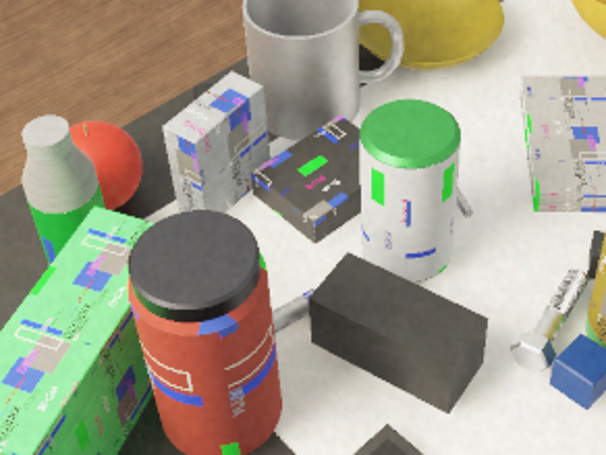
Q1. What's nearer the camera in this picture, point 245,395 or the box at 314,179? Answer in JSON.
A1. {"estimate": "point 245,395"}

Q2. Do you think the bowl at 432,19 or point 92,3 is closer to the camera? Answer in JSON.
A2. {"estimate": "bowl at 432,19"}

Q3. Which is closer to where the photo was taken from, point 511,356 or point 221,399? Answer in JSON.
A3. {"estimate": "point 221,399"}

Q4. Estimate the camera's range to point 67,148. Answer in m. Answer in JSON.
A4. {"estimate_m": 0.698}

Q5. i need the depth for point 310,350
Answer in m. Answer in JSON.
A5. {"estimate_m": 0.726}

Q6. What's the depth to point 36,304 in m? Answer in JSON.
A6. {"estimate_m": 0.644}

